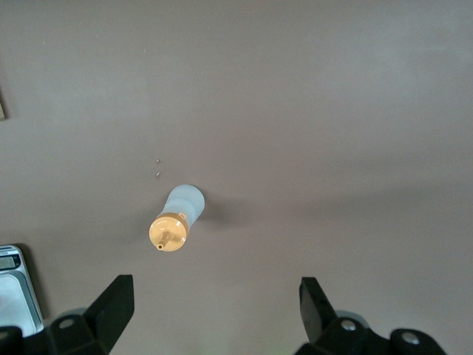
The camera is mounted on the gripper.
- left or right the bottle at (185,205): Left.
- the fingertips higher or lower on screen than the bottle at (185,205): Lower.
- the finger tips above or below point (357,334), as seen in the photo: Above.
